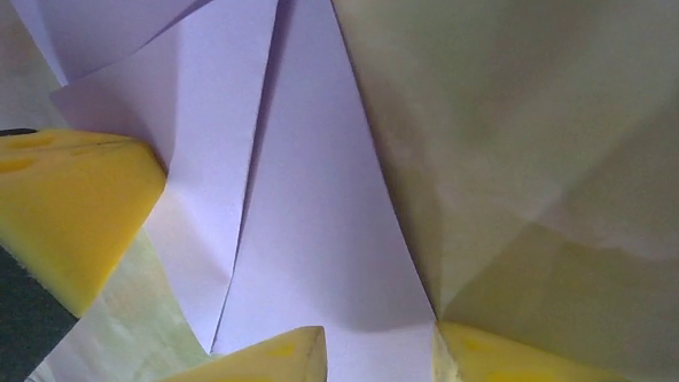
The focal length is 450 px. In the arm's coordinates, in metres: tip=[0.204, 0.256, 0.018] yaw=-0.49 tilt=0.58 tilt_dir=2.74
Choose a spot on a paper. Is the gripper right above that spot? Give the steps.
Paper: at (164, 56)
Going straight down, the gripper lands at: (395, 323)
Error right in the image ≈ -0.059 m
Error up in the image ≈ 0.053 m
Image right, in the arm's axes = (cos(yaw), sin(yaw)) = (cos(-0.49), sin(-0.49)) = (0.882, -0.471)
Image up, in the arm's axes = (-sin(yaw), cos(yaw)) = (0.471, 0.882)
Move = error right * image right + error up * image up = -0.059 * (0.882, -0.471) + 0.053 * (0.471, 0.882) = (-0.027, 0.075) m
Goal = tip + move = (0.204, 0.256) + (-0.027, 0.075) = (0.177, 0.331) m
Length of the move = sqrt((-0.027)^2 + 0.075^2) = 0.080 m
Lined up (within 0.02 m)? 0.080 >= 0.02, so no
